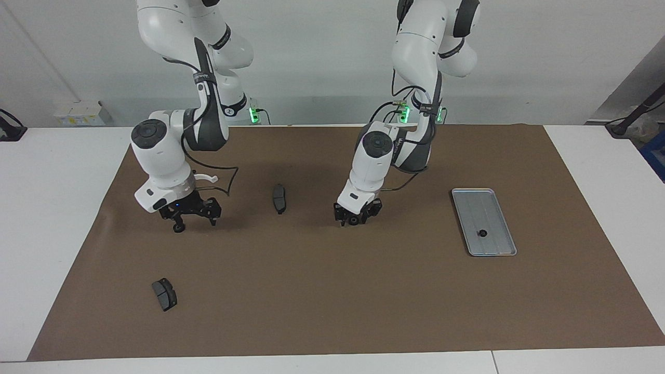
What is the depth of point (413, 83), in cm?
79.8
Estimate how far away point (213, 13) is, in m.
0.955
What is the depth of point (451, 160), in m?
1.144
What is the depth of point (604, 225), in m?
1.016
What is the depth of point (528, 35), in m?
1.646
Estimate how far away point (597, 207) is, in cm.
105.2
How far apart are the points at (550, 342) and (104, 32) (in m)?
2.141
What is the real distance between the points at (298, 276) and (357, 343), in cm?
22.9
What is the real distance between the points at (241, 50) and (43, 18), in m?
1.131
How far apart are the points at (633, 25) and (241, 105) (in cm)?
199.2
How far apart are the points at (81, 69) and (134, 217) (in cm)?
122.3
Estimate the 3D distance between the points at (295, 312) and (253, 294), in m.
0.126
